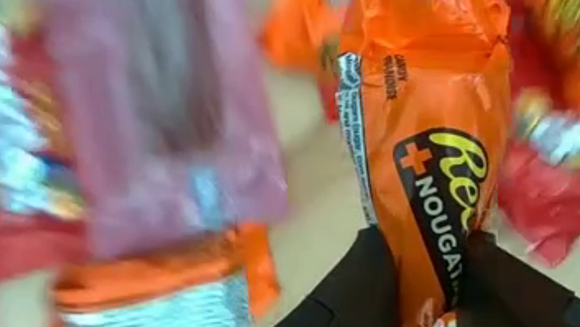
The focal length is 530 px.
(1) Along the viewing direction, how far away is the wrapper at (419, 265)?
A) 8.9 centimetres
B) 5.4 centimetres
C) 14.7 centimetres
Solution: A)
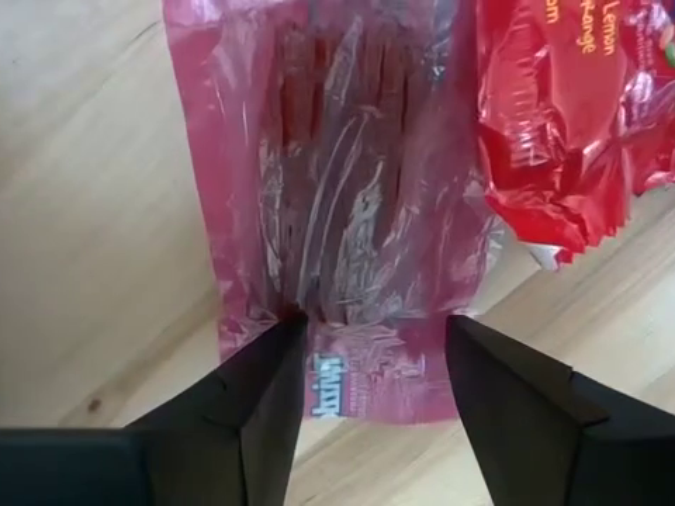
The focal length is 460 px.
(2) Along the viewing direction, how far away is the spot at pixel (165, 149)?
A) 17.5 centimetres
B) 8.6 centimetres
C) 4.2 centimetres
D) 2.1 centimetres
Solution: B)
